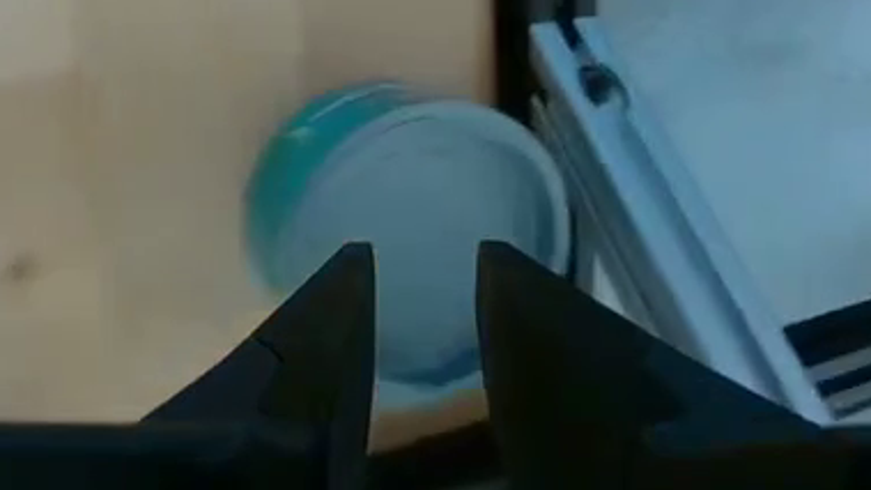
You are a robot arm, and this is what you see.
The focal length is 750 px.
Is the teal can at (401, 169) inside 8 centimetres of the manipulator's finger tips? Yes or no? yes
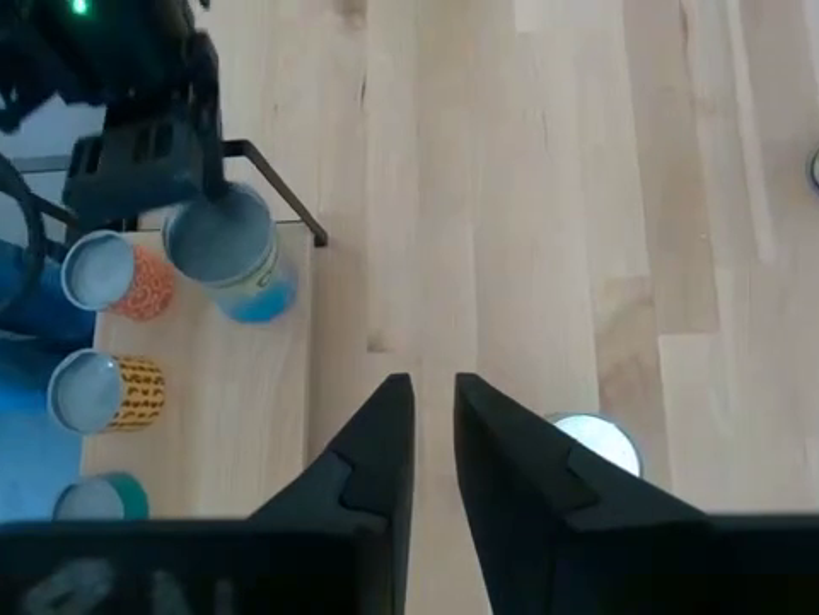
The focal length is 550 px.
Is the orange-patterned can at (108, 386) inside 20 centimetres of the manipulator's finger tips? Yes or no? no
